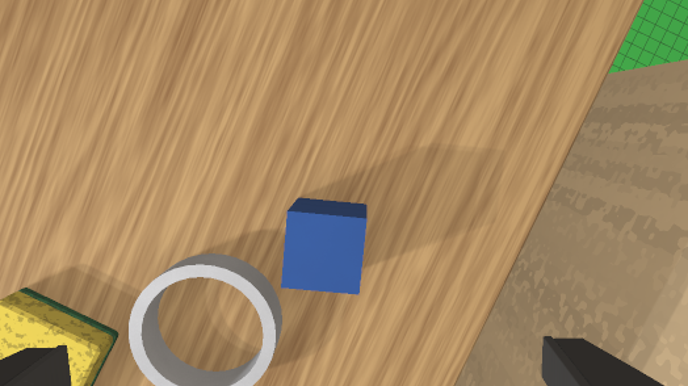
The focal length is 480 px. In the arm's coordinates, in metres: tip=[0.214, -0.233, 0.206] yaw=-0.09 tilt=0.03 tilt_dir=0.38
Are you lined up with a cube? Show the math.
Cube: at (324, 246)
Spot straight below the gripper: (344, 197)
Offset right in the picture ~ -0.010 m
Offset up in the picture ~ -0.020 m
Picture right, in the arm's axes = (cos(yaw), sin(yaw)) = (cos(-0.09), sin(-0.09)) = (0.996, -0.090)
Picture up, in the arm's axes = (-sin(yaw), cos(yaw)) = (0.090, 0.996)
Move = offset right * picture right + offset up * picture up = -0.010 * (0.996, -0.090) + (-0.020) * (0.090, 0.996) = (-0.012, -0.019) m
Target = tip + move = (0.214, -0.233) + (-0.012, -0.019) = (0.202, -0.252) m
Length of the move = sqrt((-0.012)**2 + (-0.019)**2) = 0.022 m
Lined up (within 0.02 m)? 0.022 >= 0.02, so no
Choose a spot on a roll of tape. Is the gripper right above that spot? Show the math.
Roll of tape: at (176, 369)
Spot straight below the gripper: (344, 197)
Offset right in the picture ~ -0.114 m
Offset up in the picture ~ -0.112 m
Picture right, in the arm's axes = (cos(yaw), sin(yaw)) = (cos(-0.09), sin(-0.09)) = (0.996, -0.090)
Picture up, in the arm's axes = (-sin(yaw), cos(yaw)) = (0.090, 0.996)
Move = offset right * picture right + offset up * picture up = -0.114 * (0.996, -0.090) + (-0.112) * (0.090, 0.996) = (-0.124, -0.101) m
Target = tip + move = (0.214, -0.233) + (-0.124, -0.101) = (0.090, -0.334) m
Length of the move = sqrt((-0.124)**2 + (-0.101)**2) = 0.160 m
Lined up (within 0.02 m)? 0.160 >= 0.02, so no
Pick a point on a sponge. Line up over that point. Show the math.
Sponge: at (42, 328)
Spot straight below the gripper: (344, 197)
Offset right in the picture ~ -0.188 m
Offset up in the picture ~ -0.074 m
Picture right, in the arm's axes = (cos(yaw), sin(yaw)) = (cos(-0.09), sin(-0.09)) = (0.996, -0.090)
Picture up, in the arm's axes = (-sin(yaw), cos(yaw)) = (0.090, 0.996)
Move = offset right * picture right + offset up * picture up = -0.188 * (0.996, -0.090) + (-0.074) * (0.090, 0.996) = (-0.194, -0.057) m
Target = tip + move = (0.214, -0.233) + (-0.194, -0.057) = (0.020, -0.290) m
Length of the move = sqrt((-0.194)**2 + (-0.057)**2) = 0.202 m
Lined up already (within 0.02 m)? 0.202 >= 0.02, so no
